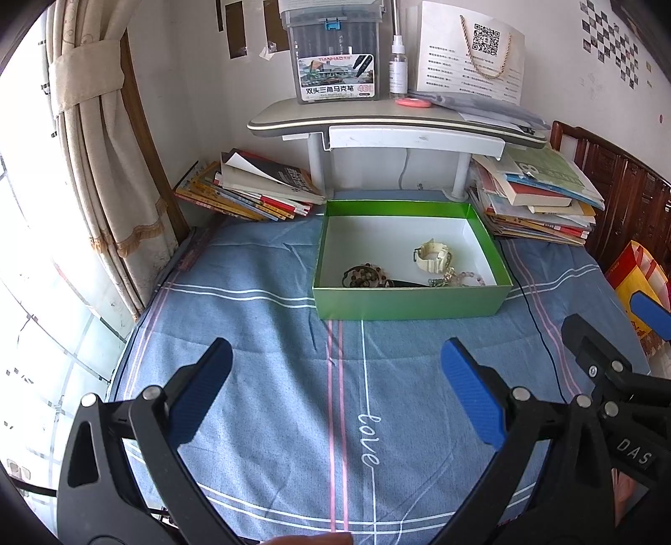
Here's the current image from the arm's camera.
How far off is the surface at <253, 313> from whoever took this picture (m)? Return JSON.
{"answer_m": 0.386}
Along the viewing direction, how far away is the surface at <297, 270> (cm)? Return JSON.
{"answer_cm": 44.9}
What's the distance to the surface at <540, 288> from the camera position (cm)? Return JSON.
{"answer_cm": 37.1}
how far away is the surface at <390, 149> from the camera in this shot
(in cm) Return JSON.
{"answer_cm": 58.6}
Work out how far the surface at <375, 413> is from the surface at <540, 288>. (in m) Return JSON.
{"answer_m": 0.377}
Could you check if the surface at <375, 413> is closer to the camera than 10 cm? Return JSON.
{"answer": false}
